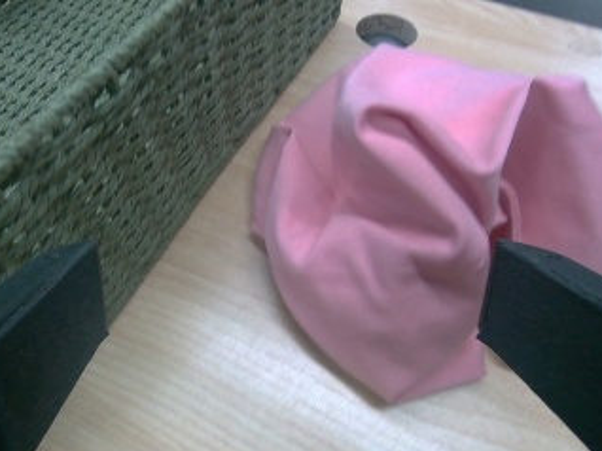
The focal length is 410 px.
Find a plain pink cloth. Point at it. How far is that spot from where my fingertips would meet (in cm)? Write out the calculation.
Where the fingertips would meet: pixel (289, 251), depth ≈ 11.2 cm
Plain pink cloth: pixel (436, 156), depth ≈ 14.7 cm
Forward = object depth − fingertip depth = 14.7 − 11.2 = 3.5 cm
Right of the fingertips ≈ 5.6 cm
Down from the fingertips ≈ -3.2 cm
Total distance = √(forward² + right² + down²) = √(3.5² + 5.6² + (-3.2)²) = 7.3 cm
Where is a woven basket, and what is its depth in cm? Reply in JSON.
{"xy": [57, 116], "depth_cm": 12.2}
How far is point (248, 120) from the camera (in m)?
0.260
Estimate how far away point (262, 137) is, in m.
0.274
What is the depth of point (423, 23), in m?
0.339
